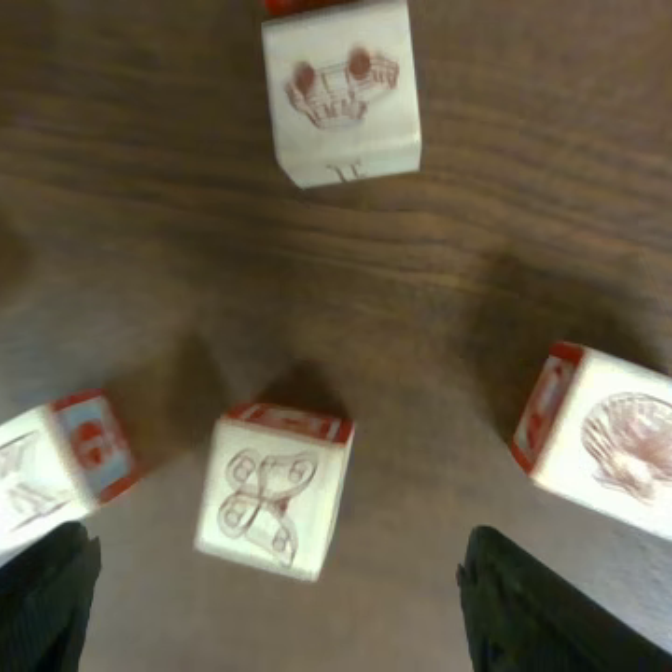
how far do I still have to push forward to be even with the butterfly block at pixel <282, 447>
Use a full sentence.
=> The axial distance from the jaws to the butterfly block at pixel <282, 447> is 4.8 centimeters.
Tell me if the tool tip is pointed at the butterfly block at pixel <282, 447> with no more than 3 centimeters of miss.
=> yes
